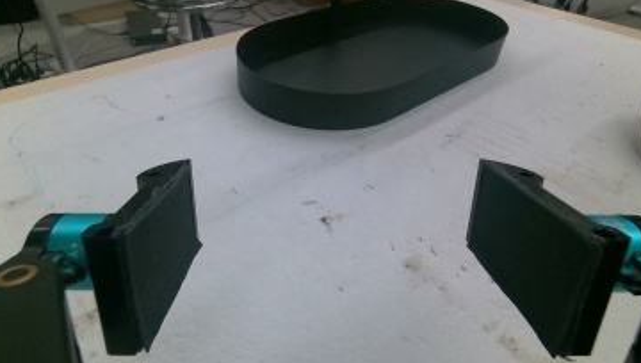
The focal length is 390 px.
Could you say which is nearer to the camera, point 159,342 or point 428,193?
point 159,342

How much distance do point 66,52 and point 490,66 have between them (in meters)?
1.642

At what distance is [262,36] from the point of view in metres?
0.355

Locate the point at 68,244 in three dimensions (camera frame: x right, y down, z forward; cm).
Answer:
(-5.1, 1.3, 7.6)

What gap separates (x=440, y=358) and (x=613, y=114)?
282 mm

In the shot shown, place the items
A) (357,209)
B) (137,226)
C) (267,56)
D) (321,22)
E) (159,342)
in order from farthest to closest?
(321,22) → (267,56) → (357,209) → (159,342) → (137,226)

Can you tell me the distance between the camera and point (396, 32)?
1.448ft

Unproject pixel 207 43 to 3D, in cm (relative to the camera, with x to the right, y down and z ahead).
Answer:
(-13.3, -16.3, 44.7)

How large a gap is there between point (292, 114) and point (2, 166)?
0.626 feet

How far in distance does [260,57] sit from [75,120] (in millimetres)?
167

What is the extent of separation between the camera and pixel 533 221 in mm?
84

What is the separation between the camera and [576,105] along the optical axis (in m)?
0.336

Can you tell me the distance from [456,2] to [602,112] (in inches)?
7.97

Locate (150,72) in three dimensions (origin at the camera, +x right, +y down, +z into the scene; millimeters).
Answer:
(-153, -99, 338)

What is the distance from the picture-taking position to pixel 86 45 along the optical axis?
6.185ft

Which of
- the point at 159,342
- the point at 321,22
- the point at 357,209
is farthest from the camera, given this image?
the point at 321,22

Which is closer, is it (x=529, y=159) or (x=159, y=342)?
(x=159, y=342)

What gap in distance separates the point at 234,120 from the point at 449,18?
30.4cm

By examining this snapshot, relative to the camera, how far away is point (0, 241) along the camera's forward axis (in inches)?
7.44

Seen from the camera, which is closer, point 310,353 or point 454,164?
point 310,353

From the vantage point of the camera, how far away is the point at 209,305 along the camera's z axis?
0.562 ft

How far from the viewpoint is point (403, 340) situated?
0.166m

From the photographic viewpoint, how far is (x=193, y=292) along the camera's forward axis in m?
0.175
